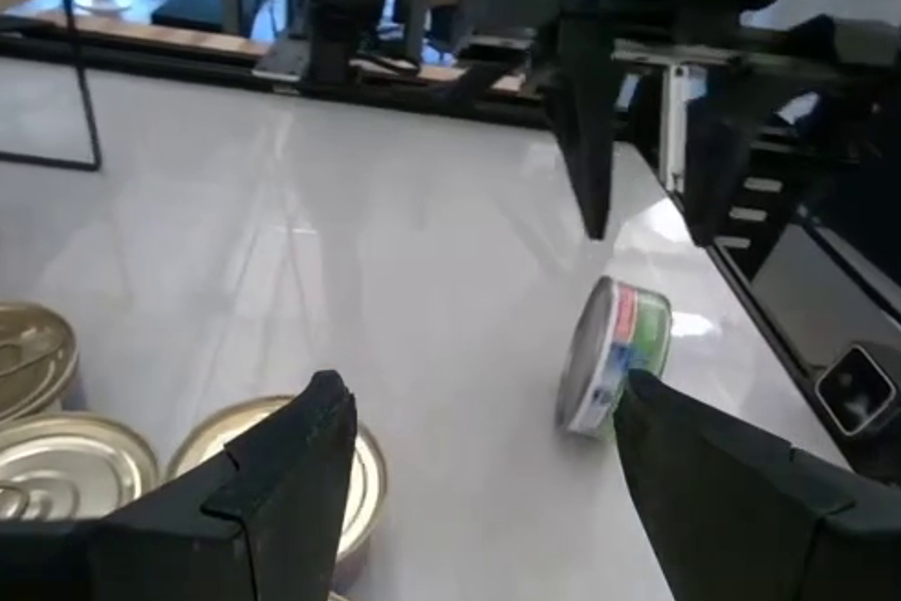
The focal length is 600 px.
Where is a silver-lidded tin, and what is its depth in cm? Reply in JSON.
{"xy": [619, 341], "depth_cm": 28.4}
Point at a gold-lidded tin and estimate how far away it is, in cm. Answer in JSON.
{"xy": [363, 495], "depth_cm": 23.5}
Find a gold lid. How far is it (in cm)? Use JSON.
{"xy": [63, 466], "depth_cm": 22.5}
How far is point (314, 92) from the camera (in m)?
0.66
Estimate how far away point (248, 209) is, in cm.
46.9
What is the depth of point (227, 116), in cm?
59.7
